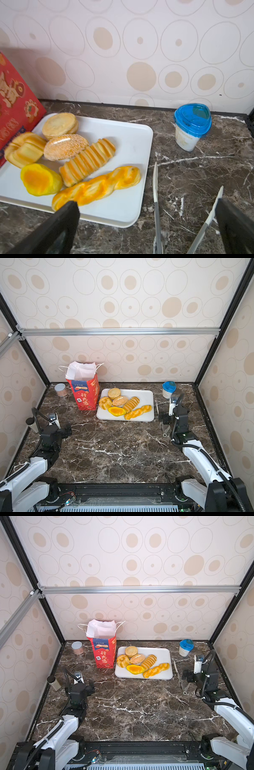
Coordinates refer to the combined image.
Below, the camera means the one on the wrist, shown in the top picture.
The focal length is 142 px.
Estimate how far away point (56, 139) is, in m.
0.37
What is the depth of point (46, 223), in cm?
7.3
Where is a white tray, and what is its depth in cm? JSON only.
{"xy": [131, 141], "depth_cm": 43.9}
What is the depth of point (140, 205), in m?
0.32
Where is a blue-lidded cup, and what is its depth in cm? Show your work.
Pixel: (191, 127)
Edges: (191, 103), (194, 146)
Span in the image = √((194 - 191)² + (146 - 103)²) = 43 px
Physical span ≈ 10.9 cm
Depth = focal length × physical span / span in the image = 142 × 10.9 / 43 = 36.0 cm
